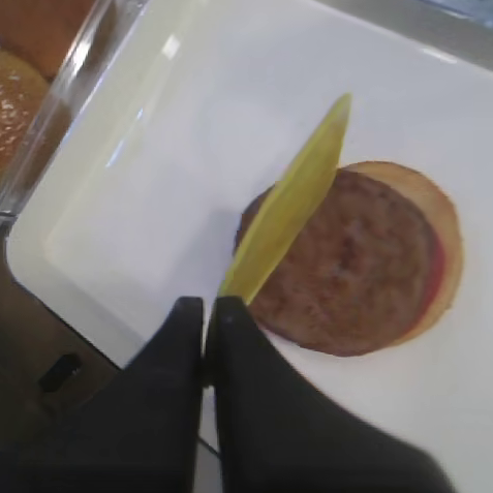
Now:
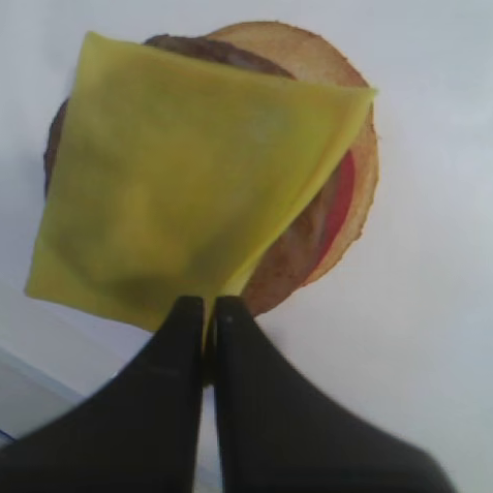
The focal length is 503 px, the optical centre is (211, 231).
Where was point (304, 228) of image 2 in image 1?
[407, 289]
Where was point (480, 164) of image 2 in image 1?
out of view
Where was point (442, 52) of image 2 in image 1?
out of view
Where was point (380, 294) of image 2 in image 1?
[467, 356]
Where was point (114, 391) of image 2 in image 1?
on the gripper
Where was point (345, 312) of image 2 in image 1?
[439, 368]
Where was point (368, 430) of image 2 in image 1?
on the gripper
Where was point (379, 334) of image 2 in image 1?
[466, 387]
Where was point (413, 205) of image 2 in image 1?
[492, 291]
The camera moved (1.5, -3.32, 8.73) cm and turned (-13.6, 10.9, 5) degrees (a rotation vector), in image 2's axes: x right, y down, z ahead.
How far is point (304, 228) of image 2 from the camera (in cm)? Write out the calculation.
Same point in image 1: (407, 289)
Lens distortion: small
Without the rotation = (407, 289) rotated by (13.6, -10.9, -5) degrees = (302, 156)
Shift in y = 156 − 228 = -72 px
Pixels from centre = 156 − 231 = -75 px
Depth = (focal length × move down − pixels from centre × move ahead) / shift = (503 × (-3.32) − (-75) × 8.73) / (-72) = (-1669.96 − (-654.75)) / (-72) = -1015.21 / (-72) = 14.1 cm
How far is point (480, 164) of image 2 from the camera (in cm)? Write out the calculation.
Same point in image 1: out of view, so can't triangulate
Estimated depth ≈ 17.5 cm
